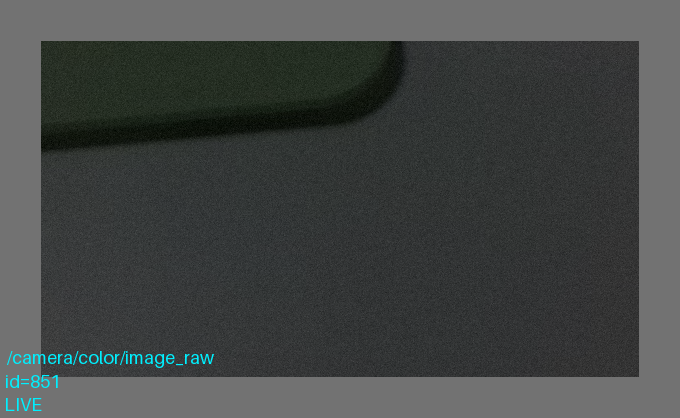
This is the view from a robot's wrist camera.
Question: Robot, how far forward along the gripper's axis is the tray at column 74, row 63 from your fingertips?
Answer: 0.293 metres

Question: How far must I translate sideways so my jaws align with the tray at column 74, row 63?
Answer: left by 0.088 metres

